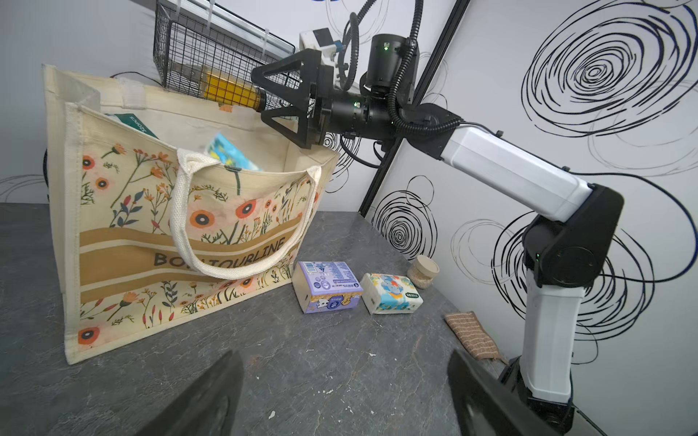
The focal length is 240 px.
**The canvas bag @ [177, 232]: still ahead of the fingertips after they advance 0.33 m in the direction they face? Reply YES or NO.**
NO

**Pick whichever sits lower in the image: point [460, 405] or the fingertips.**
In the image, point [460, 405] appears lower than the fingertips.

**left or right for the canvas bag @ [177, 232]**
Left, as far as I can tell.

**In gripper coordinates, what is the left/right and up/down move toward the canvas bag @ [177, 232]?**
Go 0.172 m left and 0.035 m down.

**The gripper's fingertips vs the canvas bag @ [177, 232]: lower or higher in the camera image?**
In the camera image, the gripper's fingertips appear lower than the canvas bag @ [177, 232].

